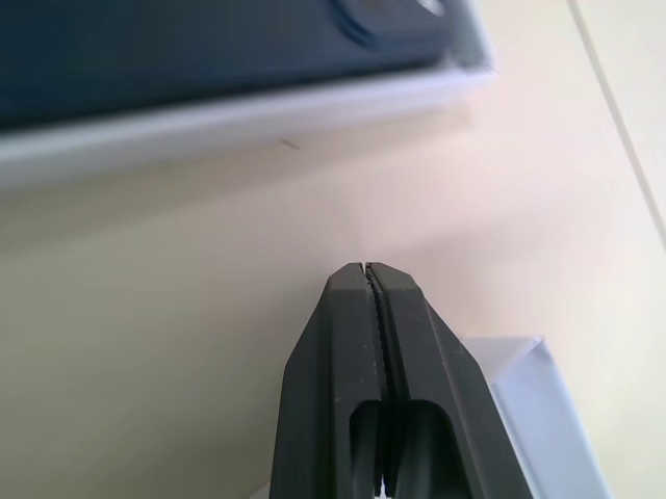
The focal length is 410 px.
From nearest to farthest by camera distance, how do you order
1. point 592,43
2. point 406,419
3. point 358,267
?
point 406,419
point 358,267
point 592,43

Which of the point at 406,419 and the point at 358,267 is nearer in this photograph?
the point at 406,419

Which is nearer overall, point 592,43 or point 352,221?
point 352,221

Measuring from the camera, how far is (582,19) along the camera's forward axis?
166 millimetres

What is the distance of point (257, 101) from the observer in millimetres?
83

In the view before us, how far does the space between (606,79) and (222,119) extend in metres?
0.169

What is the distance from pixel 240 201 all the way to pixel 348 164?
3.0 centimetres

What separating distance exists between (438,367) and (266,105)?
0.198 feet

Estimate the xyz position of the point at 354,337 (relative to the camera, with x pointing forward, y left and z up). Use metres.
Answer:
(0.066, -0.004, -0.014)

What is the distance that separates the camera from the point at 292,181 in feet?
0.328

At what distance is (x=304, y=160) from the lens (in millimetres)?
102

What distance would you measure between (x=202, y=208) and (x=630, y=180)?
17.4 cm

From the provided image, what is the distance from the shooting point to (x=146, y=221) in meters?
0.087

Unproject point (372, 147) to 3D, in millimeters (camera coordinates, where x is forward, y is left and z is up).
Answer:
(110, -12, 27)

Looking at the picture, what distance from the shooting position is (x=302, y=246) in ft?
0.325

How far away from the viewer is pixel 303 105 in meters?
0.089

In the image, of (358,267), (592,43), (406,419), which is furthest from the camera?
(592,43)

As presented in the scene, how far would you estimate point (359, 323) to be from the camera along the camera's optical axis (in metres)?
0.068

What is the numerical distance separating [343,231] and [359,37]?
4.4 cm

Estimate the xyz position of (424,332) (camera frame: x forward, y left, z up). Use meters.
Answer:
(0.067, -0.016, -0.013)

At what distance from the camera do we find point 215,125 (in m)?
0.082

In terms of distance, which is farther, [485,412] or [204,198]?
[204,198]
